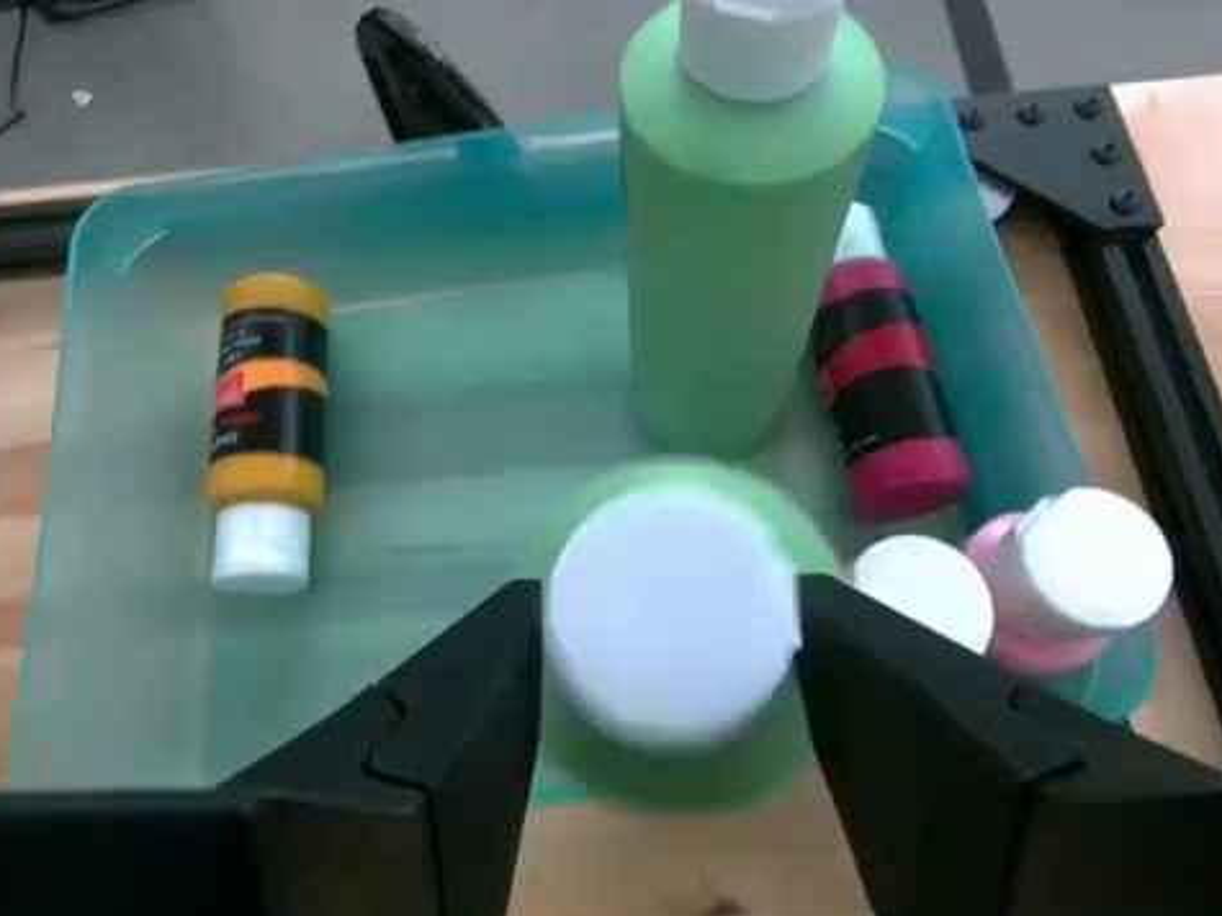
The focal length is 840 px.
### Told to pick the object farther left in the photo, which should the robot choose: the white cap at (x=670, y=631) or the orange-labelled bottle at (x=273, y=322)?
the orange-labelled bottle

### If the arm must approach the orange-labelled bottle at (x=273, y=322) from the side without crossing over the white cap at (x=670, y=631) in the image, should it come from the left or right?
left

